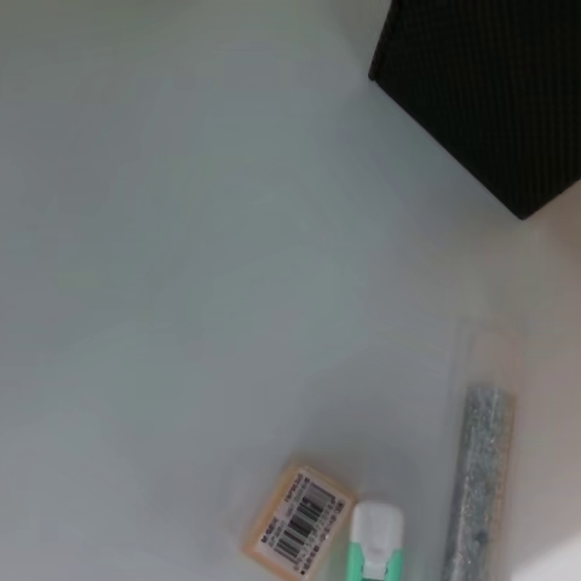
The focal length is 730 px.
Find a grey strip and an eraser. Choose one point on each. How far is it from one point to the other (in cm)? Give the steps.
Grey strip: pixel (479, 485), depth ≈ 21.9 cm
Eraser: pixel (300, 530), depth ≈ 21.1 cm
Difference across the image ≈ 5.5 cm
Depth difference = 21.9 − 21.1 = 0.8 cm
Total distance = √(difference across the image² + depth difference²) = √(5.5² + 0.8²) = 5.6 cm
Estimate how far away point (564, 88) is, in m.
0.17
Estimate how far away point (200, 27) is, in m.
0.26
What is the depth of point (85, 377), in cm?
23.6
